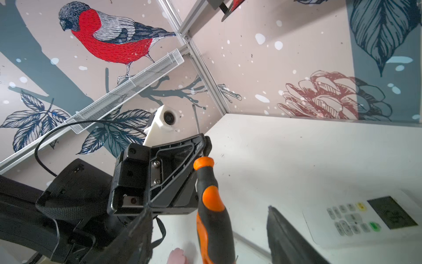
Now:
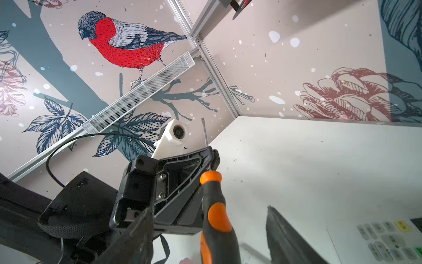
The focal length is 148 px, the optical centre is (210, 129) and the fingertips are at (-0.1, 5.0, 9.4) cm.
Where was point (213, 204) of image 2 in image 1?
[207, 188]
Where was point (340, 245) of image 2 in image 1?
[312, 225]
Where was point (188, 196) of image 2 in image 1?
[182, 181]
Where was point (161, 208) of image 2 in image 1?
[157, 193]
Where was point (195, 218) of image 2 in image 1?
[190, 199]
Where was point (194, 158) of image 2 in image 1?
[186, 144]
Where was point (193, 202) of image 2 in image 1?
[187, 186]
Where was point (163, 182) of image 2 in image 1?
[157, 168]
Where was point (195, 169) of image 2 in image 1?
[188, 156]
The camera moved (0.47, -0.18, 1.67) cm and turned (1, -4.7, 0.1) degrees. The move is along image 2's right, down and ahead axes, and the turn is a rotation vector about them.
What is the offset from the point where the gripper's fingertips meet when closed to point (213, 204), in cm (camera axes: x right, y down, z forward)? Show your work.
Match in image 1: (207, 188)
Lens distortion: small
Corrected for the turn = (207, 188) rotated by (-1, 4.7, -0.1) degrees = (219, 191)
Shift in y = 191 - 204 = -13 px
Pixels from centre = 191 - 129 = 62 px
Depth = (focal length * move down - pixels from centre * move ahead) / shift = (148 * (-0.18) - 62 * 1.67) / (-13) = (-26.64 - 103.54) / (-13) = -130.18 / (-13) = 10.0 cm
Right of the camera ~ 0.2 cm
Down from the camera ~ 4.8 cm
From the fingertips = (right, down, depth) - fingertips = (0.2, 4.8, 10.0) - (-0.1, 5.0, 9.4) = (0.3, -0.2, 0.6) cm
Between the fingers? maybe
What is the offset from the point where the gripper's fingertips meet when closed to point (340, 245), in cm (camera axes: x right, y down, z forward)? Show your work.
Match in image 1: (312, 225)
Lens distortion: small
Corrected for the turn = (312, 225) rotated by (-1, 4.7, -0.1) degrees = (333, 235)
Shift in y = 235 - 245 = -10 px
Pixels from centre = 235 - 129 = 106 px
Depth = (focal length * move down - pixels from centre * move ahead) / shift = (148 * (-0.18) - 106 * 1.67) / (-10) = (-26.64 - 177.02) / (-10) = -203.66 / (-10) = 20.4 cm
Right of the camera ~ 17.9 cm
Down from the camera ~ 14.9 cm
From the fingertips = (right, down, depth) - fingertips = (17.9, 14.9, 20.4) - (-0.1, 5.0, 9.4) = (18.0, 9.9, 11.0) cm
Between the fingers? no
